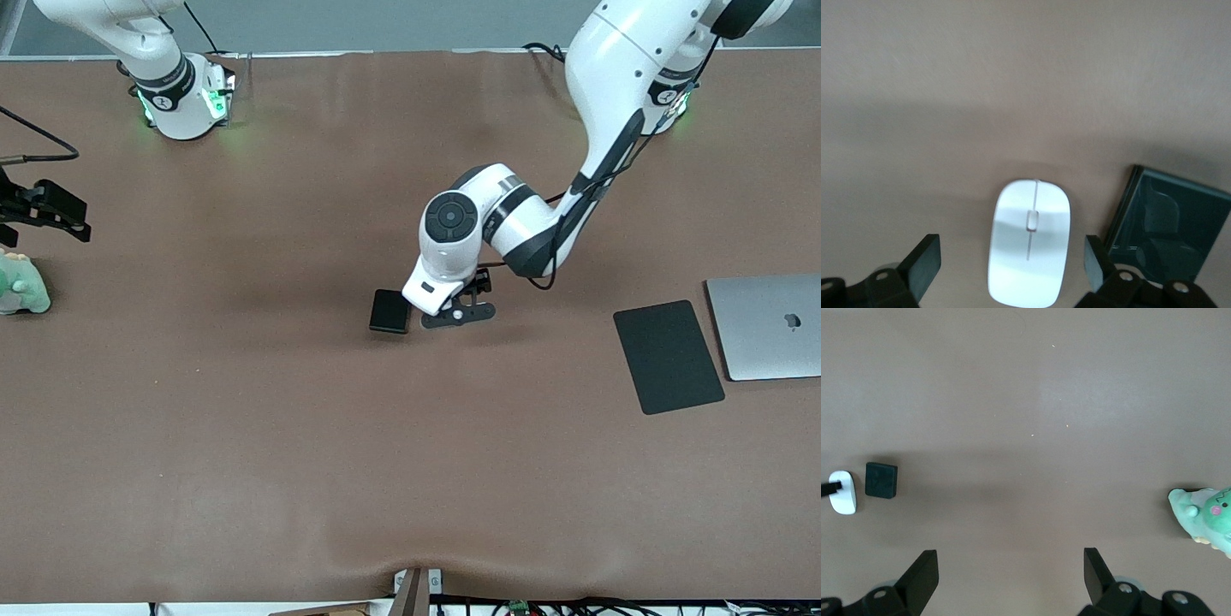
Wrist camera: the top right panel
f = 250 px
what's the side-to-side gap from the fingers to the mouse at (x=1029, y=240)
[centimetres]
Right by 1.1 cm.
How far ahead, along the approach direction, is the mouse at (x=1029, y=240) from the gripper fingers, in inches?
Roughly 0.6 in.
